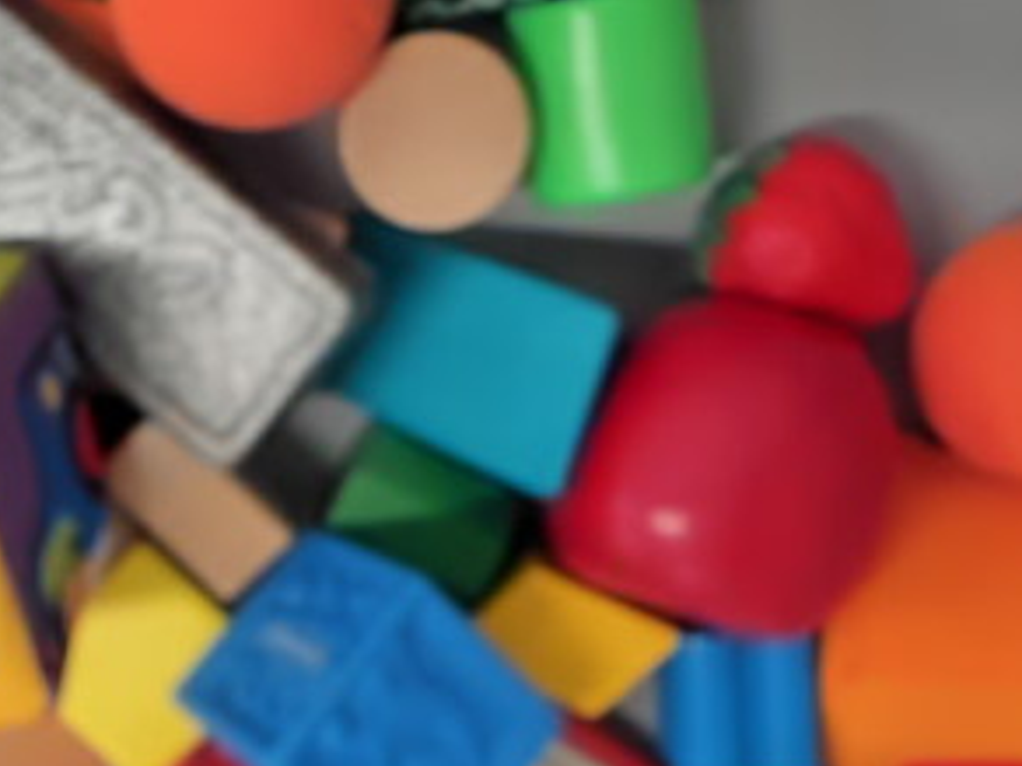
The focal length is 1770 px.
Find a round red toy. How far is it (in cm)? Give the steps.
Location: (726, 498)
Endpoints: (678, 617), (799, 315)
Span in the image = √((799 - 678)² + (617 - 315)²) = 325 px
Physical span ≈ 7.3 cm
Depth = focal length · physical span / span in the image = 1770 · 7.3 / 325 = 39.8 cm
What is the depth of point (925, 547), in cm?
42.2
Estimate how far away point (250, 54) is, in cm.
36.3
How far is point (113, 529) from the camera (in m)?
0.419
